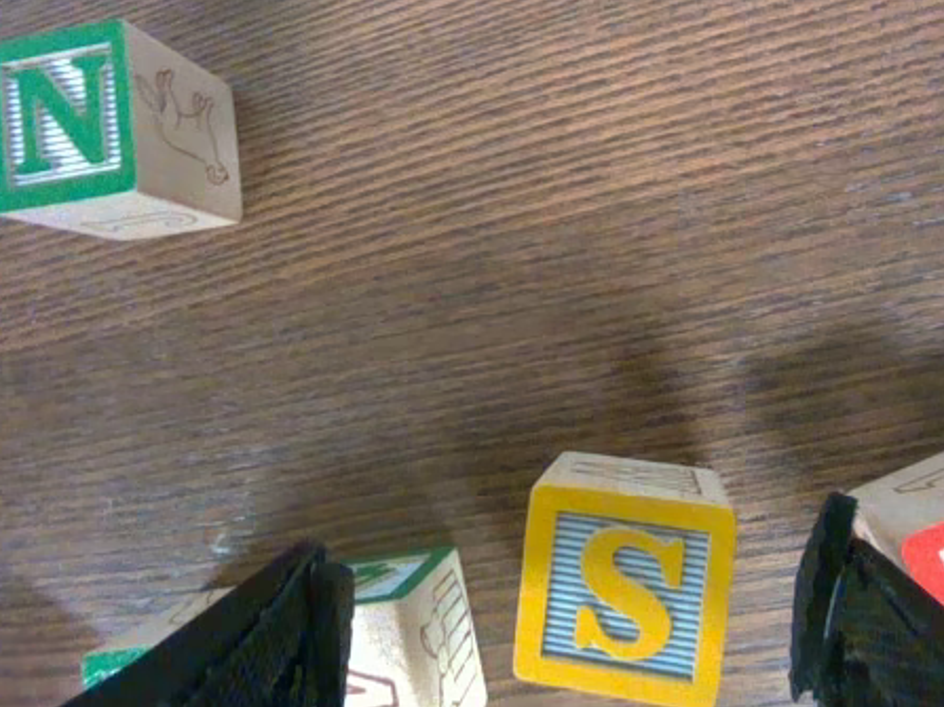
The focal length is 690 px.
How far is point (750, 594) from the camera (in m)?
0.13
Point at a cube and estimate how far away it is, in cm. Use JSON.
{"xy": [108, 125], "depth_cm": 11.7}
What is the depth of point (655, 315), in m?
0.13
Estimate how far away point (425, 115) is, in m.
0.14
